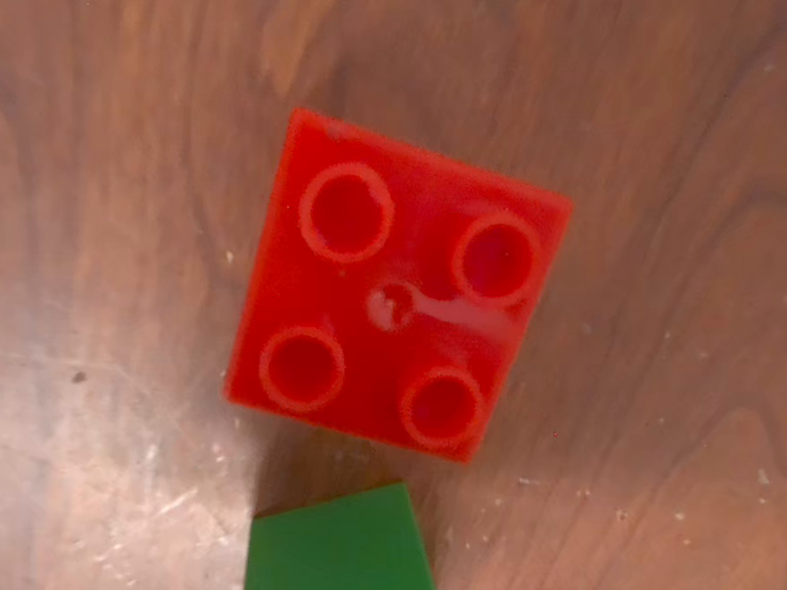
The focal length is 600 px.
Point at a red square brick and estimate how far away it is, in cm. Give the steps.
Pixel: (396, 285)
Edge pixels: (257, 253), (525, 332)
Size in pixels = sqrt((525 - 257)^2 + (332 - 253)^2) = 279 px
Real size: about 3.2 cm
Distance = focal length * real size / size in pixels = 600 * 3.2 / 279 = 6.9 cm
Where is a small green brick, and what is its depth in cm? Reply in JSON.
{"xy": [337, 580], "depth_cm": 9.7}
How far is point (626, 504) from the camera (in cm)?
12.5
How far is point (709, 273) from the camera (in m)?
0.110
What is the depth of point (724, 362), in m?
0.116
